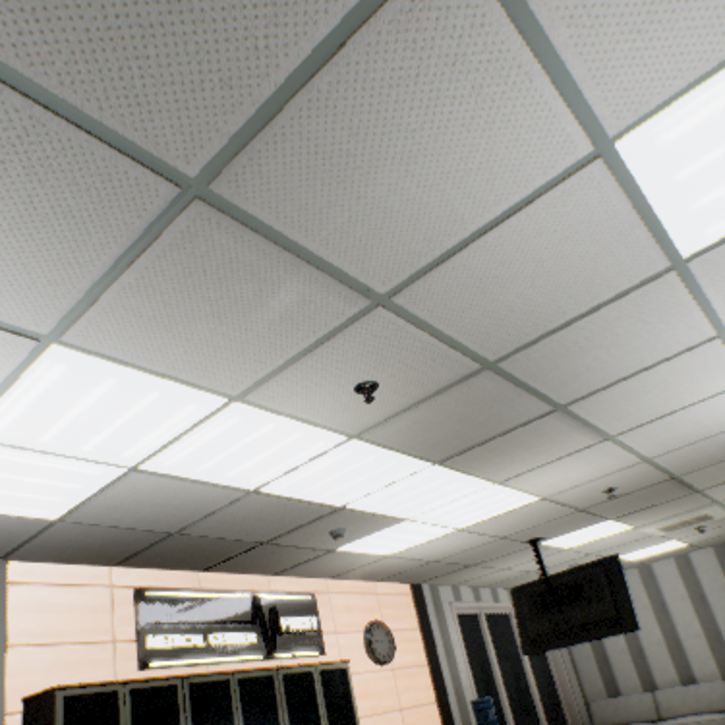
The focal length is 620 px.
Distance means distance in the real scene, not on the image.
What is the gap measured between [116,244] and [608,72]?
5.47 ft

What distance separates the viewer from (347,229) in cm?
240

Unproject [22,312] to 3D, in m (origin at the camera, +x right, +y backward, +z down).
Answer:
(-1.32, -2.37, -0.18)

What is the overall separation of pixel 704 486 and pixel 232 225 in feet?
21.9

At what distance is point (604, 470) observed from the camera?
5747mm

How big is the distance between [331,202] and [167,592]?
15.4 ft

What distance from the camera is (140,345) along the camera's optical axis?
270 cm

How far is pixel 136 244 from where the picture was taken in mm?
2239

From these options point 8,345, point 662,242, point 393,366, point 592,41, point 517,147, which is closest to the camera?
point 592,41

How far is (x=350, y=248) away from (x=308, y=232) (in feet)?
0.65

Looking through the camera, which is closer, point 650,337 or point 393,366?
point 393,366

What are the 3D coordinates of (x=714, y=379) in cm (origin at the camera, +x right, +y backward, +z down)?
(237, -439, 16)

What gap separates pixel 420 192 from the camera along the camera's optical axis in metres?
2.33

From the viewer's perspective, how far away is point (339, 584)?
7695 millimetres

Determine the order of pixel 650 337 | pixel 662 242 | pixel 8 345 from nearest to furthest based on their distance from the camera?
1. pixel 8 345
2. pixel 662 242
3. pixel 650 337

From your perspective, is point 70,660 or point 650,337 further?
point 70,660

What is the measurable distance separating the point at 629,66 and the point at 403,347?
58.3 inches

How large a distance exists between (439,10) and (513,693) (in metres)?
10.8

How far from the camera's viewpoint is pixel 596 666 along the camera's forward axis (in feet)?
38.1

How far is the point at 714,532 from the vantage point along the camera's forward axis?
32.5 ft

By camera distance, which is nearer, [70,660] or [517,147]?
[517,147]

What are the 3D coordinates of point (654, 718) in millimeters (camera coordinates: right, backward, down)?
(5198, -10520, 6360)

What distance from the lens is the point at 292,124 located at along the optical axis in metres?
1.98
